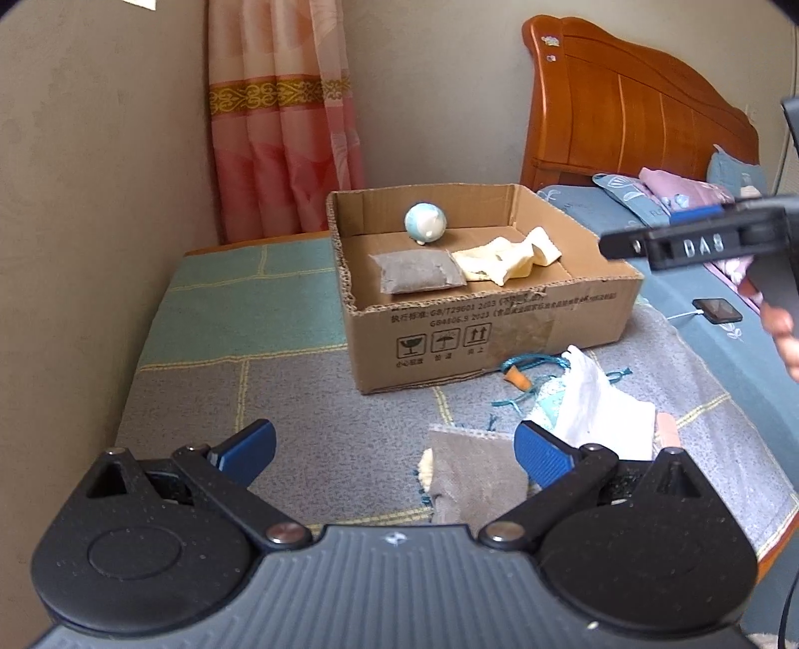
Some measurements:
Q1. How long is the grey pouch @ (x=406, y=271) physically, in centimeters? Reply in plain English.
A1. Around 7.3cm long.

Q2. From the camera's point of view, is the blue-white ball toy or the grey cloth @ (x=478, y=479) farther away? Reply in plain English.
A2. The blue-white ball toy is farther.

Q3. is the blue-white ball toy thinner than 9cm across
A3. Yes

